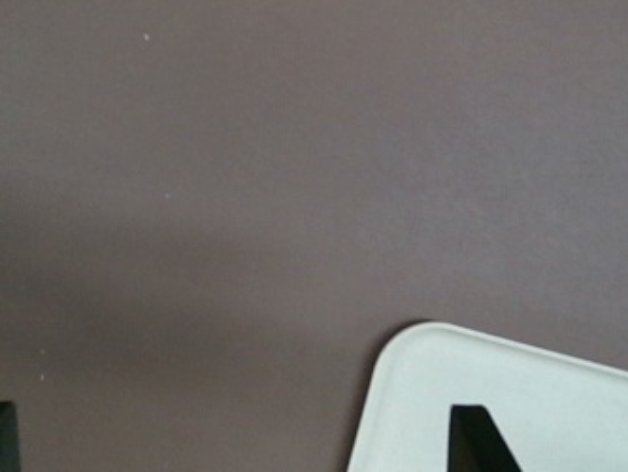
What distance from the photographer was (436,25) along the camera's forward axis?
1.319ft

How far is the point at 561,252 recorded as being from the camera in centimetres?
40.9

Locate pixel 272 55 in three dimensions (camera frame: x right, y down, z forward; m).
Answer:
(-0.023, -0.100, 0.400)

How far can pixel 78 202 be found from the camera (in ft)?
1.316

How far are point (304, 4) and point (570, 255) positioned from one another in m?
0.203

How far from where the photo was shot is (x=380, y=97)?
1.322ft

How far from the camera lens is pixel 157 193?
40.2 centimetres

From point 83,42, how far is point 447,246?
23.2 centimetres

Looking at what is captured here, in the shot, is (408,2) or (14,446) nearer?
(14,446)

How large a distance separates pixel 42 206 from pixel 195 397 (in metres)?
0.135

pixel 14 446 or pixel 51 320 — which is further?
pixel 51 320

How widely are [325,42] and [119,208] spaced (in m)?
0.147

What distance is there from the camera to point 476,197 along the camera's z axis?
1.335ft

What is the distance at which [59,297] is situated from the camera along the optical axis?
0.403 m

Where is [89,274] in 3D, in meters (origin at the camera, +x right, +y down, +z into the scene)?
(-0.124, 0.021, 0.403)

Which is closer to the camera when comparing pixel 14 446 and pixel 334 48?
pixel 14 446

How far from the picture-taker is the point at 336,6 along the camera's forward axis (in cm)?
40.0

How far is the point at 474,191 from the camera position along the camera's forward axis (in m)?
0.407

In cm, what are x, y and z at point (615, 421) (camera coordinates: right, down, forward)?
(16.5, 10.1, 41.3)

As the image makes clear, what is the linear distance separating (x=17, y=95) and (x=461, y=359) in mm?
285

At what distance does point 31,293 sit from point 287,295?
142 millimetres
